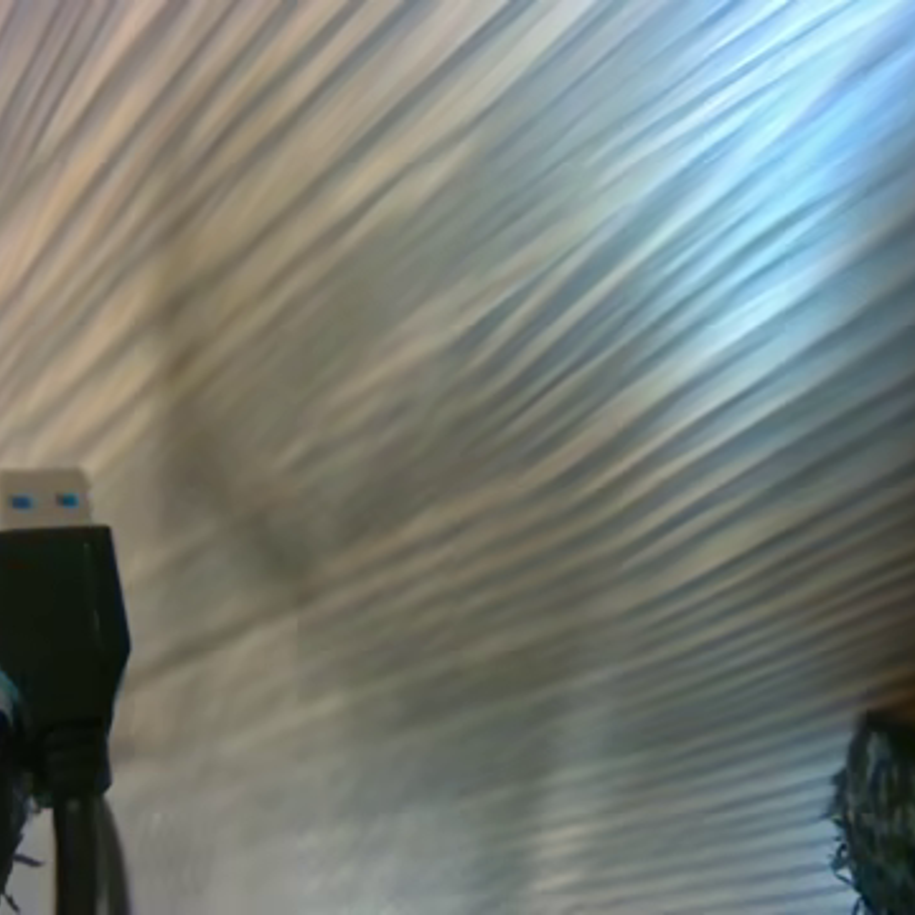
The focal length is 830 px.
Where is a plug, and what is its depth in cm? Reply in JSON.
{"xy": [57, 608], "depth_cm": 10.1}
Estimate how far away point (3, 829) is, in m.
0.090
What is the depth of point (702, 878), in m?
0.113
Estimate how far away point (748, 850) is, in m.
0.109
